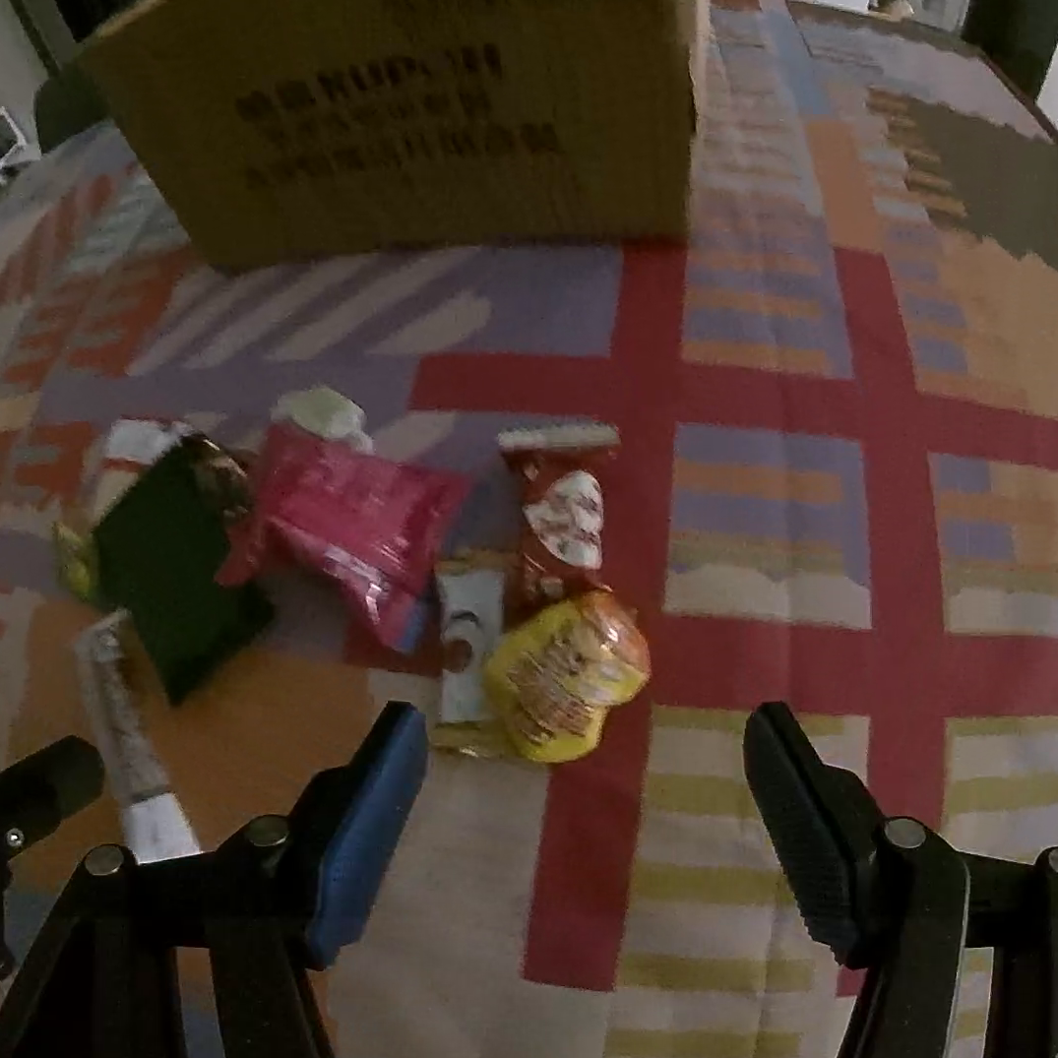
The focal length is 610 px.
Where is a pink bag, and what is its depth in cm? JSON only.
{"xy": [360, 521], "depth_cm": 16.2}
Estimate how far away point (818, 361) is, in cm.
19.6
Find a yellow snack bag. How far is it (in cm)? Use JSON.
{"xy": [552, 680], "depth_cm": 14.6}
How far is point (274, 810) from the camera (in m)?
0.154
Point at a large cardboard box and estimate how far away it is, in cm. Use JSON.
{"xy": [469, 58], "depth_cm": 14.3}
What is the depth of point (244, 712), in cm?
16.6
